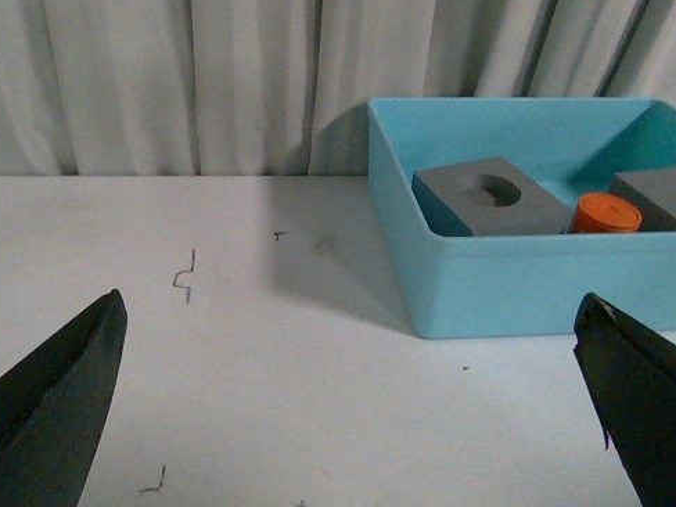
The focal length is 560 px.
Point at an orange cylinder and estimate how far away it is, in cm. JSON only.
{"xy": [601, 212], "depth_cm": 42.5}
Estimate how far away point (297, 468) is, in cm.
33.3
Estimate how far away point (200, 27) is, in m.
0.509
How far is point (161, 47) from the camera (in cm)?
52.7
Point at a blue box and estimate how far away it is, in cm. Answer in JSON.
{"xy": [470, 286], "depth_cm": 38.4}
